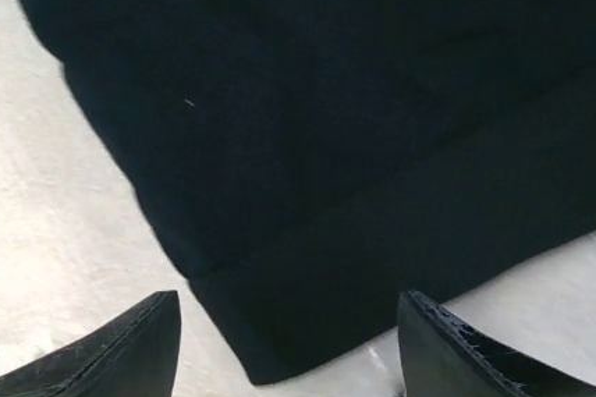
**Question:** Could you estimate how far the cloth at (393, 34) is from the fingertips of the gripper?
[A] 15.9 cm [B] 8.0 cm [C] 31.6 cm [D] 4.0 cm
**Answer:** B

